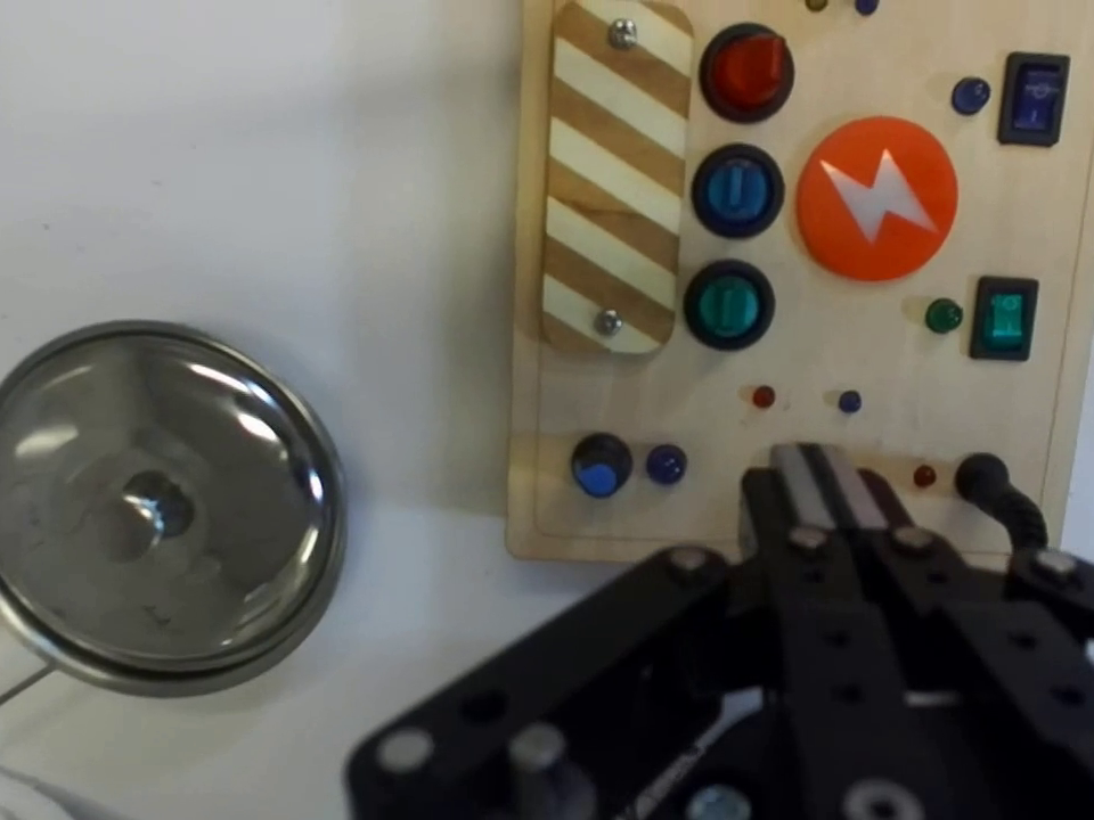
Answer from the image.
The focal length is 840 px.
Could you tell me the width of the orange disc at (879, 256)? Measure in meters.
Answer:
0.040 meters.
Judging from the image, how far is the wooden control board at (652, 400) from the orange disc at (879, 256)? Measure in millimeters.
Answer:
67 millimeters.
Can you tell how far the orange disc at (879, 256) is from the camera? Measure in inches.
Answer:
8.2 inches.
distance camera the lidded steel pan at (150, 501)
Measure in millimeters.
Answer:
209 millimeters.
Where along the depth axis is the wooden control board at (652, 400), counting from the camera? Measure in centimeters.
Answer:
21.5 centimeters.
